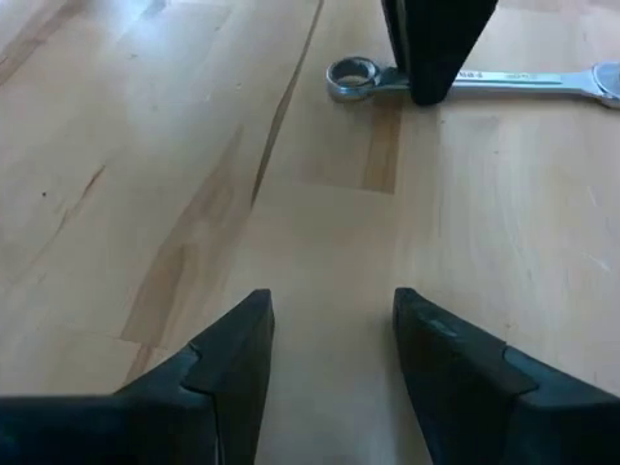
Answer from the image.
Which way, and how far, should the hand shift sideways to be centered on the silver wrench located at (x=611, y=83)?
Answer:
Right 10.3 centimetres.
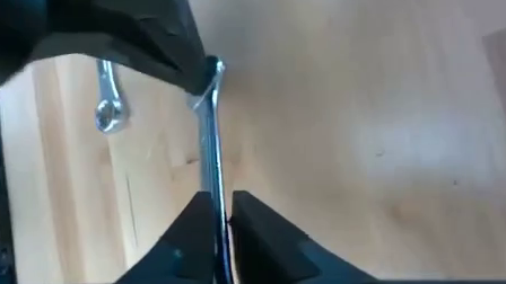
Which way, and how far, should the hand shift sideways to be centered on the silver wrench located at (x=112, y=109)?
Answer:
Left 6.2 centimetres.
